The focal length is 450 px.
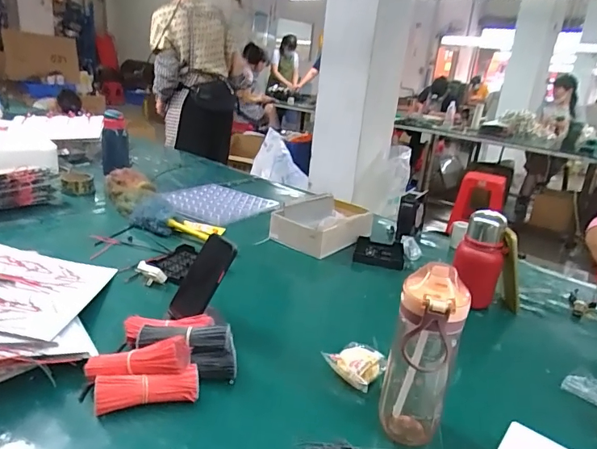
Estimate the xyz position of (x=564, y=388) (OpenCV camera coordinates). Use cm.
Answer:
(39.2, 24.2, 66.4)

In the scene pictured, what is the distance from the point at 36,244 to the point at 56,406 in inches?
20.85

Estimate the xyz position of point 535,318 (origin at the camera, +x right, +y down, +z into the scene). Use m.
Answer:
(0.450, 0.178, 0.854)

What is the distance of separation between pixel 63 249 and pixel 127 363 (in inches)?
19.34

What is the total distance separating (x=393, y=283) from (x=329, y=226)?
0.19 meters

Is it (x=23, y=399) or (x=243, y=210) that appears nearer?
(x=23, y=399)

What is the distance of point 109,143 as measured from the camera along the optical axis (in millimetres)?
1456

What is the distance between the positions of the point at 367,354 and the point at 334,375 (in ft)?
0.18

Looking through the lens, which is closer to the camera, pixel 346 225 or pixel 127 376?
pixel 127 376

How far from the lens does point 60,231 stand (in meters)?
1.02

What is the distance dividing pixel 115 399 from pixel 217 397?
122 mm

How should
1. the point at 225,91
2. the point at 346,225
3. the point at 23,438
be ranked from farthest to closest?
the point at 225,91
the point at 346,225
the point at 23,438

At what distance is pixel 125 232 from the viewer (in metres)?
1.03

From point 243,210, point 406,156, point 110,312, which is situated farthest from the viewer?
point 406,156

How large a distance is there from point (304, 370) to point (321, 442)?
5.39 inches

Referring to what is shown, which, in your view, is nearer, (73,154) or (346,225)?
(346,225)

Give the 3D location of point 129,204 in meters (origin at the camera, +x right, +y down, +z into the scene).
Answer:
(-0.422, -0.049, 1.123)

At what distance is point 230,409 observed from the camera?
563 mm

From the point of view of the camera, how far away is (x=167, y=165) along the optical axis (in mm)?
1635

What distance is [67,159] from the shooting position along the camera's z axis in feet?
4.73

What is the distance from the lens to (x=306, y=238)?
1.01m

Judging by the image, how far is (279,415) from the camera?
22.22 inches

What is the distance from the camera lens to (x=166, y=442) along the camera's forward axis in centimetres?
49.9
